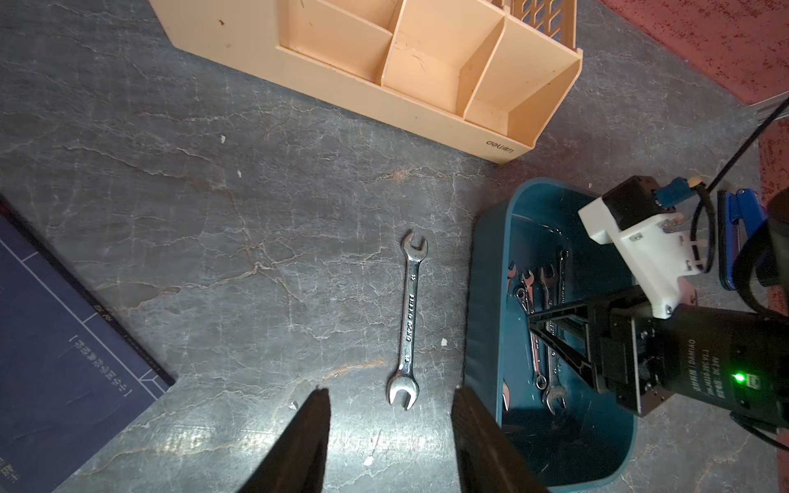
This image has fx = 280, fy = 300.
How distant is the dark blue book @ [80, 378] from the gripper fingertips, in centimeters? 21.6cm
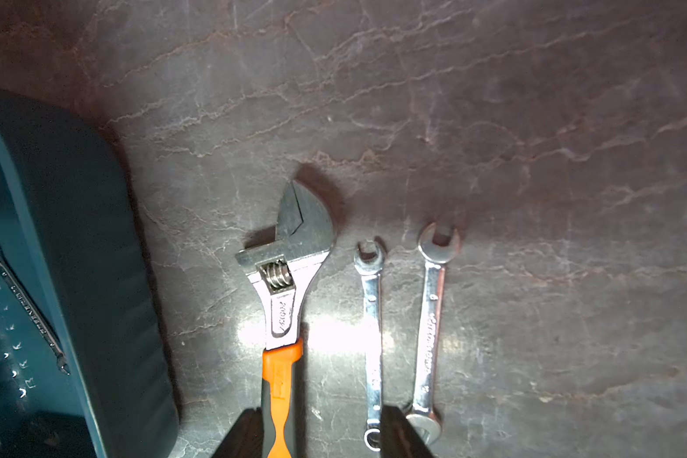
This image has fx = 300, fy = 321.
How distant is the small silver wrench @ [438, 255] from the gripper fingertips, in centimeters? 9.4cm
